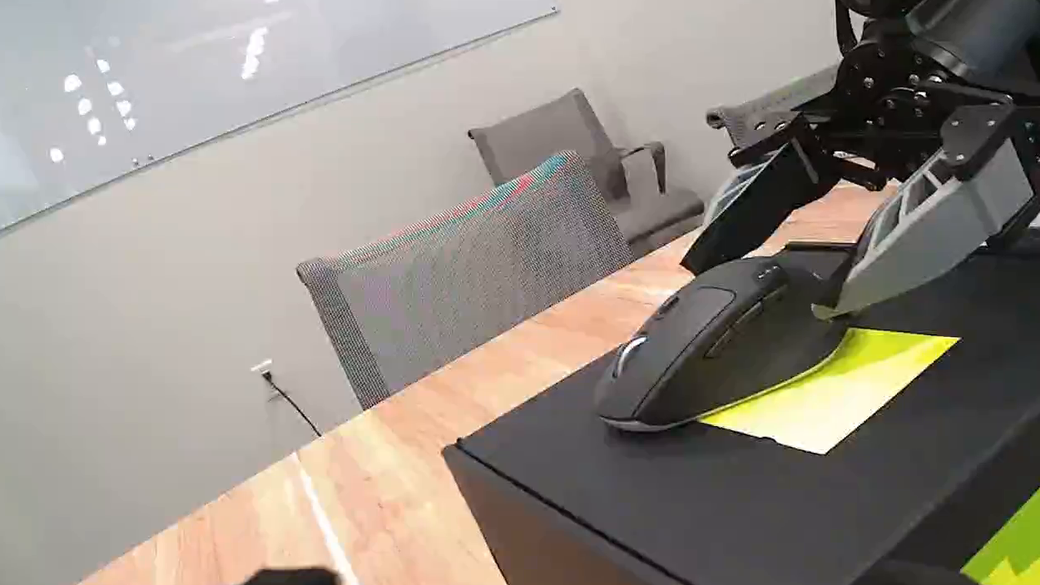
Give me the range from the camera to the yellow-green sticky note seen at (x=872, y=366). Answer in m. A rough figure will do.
roughly 0.28 meters
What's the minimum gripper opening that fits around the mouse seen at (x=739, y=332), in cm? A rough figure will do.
roughly 5 centimeters
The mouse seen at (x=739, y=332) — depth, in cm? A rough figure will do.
roughly 29 centimeters
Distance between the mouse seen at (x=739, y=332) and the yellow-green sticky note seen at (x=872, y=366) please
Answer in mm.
roughly 48 millimeters
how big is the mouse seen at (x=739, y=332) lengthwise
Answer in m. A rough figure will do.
roughly 0.09 meters
